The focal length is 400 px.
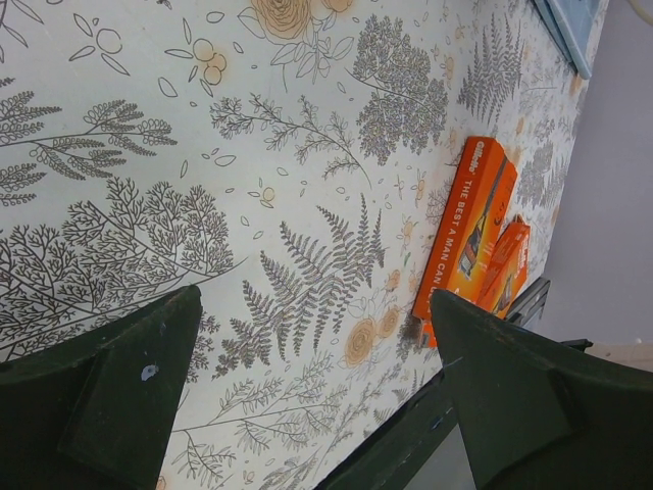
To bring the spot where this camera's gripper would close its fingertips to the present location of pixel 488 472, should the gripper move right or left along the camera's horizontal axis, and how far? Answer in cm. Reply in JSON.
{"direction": "right", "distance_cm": 4.4}

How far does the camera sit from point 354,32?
223mm

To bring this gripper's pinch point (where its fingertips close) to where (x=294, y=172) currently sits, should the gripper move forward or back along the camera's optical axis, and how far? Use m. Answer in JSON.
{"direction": "forward", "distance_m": 0.066}

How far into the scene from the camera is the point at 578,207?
2.535ft

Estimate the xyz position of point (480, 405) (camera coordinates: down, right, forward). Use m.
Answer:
(0.041, 0.043, 0.105)

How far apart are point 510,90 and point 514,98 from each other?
1.8 centimetres

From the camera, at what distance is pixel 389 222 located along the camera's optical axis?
301 millimetres

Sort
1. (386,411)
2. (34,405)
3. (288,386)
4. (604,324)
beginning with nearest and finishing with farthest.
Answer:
(34,405), (288,386), (386,411), (604,324)

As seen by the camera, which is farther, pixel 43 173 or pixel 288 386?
pixel 288 386

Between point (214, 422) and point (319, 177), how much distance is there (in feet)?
0.485

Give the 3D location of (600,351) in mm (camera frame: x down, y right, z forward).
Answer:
(138, 379, 531)

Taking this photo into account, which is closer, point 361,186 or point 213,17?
point 213,17

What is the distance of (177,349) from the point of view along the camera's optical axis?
126 millimetres

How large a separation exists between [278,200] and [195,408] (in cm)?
11.6

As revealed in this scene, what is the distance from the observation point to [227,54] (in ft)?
0.552

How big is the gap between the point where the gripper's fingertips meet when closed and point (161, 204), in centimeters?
7.4

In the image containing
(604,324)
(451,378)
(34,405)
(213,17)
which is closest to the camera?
(34,405)

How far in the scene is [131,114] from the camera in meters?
0.146

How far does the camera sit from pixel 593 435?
6.2 cm

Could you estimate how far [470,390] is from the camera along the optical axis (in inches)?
4.38

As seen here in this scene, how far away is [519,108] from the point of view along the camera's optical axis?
45.7cm

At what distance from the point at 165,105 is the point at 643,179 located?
836 mm

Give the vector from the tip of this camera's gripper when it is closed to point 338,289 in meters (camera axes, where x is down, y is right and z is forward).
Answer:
(0.010, 0.015, 0.124)

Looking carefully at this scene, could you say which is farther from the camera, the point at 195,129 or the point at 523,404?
the point at 195,129

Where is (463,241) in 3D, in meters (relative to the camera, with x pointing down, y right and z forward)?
(-0.007, 0.130, 0.358)

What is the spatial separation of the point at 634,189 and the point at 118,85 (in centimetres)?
85.6
